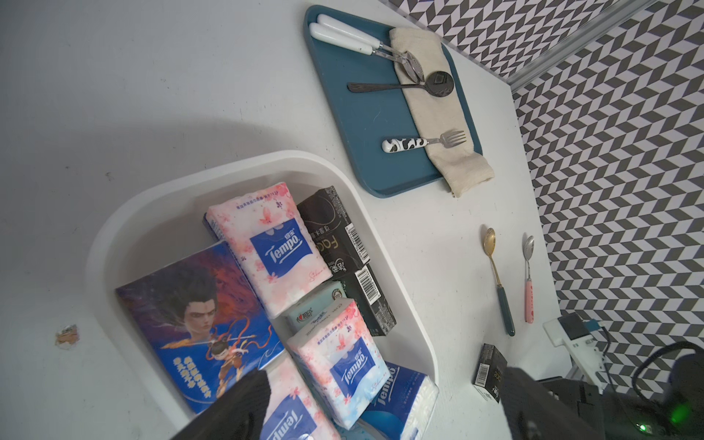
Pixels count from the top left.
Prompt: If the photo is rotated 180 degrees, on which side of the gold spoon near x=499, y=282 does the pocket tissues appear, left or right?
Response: Right

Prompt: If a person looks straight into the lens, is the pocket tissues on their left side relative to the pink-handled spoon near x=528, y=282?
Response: No

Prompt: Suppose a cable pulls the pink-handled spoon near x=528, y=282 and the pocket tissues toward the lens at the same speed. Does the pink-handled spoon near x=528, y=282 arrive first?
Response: No

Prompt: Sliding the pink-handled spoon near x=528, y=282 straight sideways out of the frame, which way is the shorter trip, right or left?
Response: Right

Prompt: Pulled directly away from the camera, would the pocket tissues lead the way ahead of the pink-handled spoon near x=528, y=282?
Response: No

